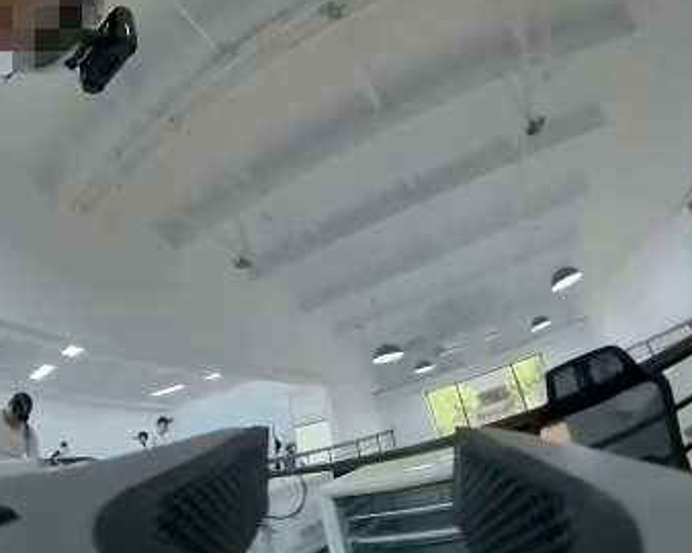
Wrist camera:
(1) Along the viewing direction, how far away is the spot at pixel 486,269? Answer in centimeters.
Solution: From where the picture was taken, the spot at pixel 486,269 is about 535.0 centimeters away.
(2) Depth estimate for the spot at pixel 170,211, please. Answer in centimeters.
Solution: The depth of the spot at pixel 170,211 is 311.4 centimeters.
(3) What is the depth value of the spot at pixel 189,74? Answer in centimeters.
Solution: In camera coordinates, the spot at pixel 189,74 has a depth of 179.1 centimeters.
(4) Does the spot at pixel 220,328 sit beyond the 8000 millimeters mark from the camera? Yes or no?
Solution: No.
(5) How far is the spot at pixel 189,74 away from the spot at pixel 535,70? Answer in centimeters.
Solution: distance from the spot at pixel 189,74 to the spot at pixel 535,70 is roughly 308.1 centimeters
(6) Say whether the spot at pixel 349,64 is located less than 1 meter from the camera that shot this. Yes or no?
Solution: No.
